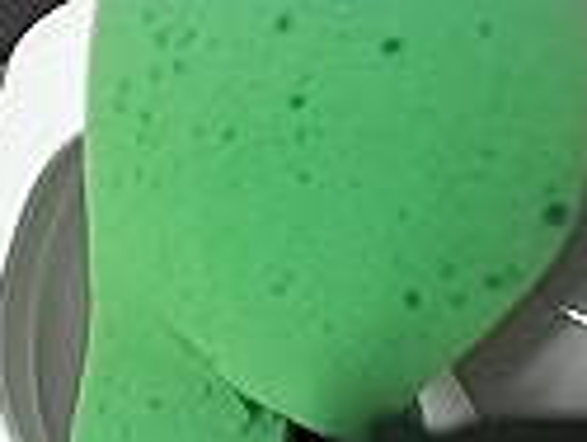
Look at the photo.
distance camera pixel (7, 420)
Use a full sentence.
In camera coordinates, pixel (7, 420) has a depth of 245 mm.
Looking at this photo, what's the depth of pixel (63, 373)? Use a full sentence.
The range from the camera to pixel (63, 373) is 324 mm.
Compare pixel (35, 364) with pixel (63, 96): which one is closer to the camera? Use a full sentence.
Checking pixel (35, 364) against pixel (63, 96), the one with less depth is pixel (63, 96).
Tell me if pixel (35, 124) is beyond 620 mm from the camera. True or false?
False
How far does pixel (25, 406) lie from the point of view of this shot? Use a full sentence.
Pixel (25, 406) appears at a camera distance of 271 mm.
Tell me how far into the scene pixel (2, 355) sits, measured from the camera. Use a full sentence.
The range from the camera to pixel (2, 355) is 264 mm.
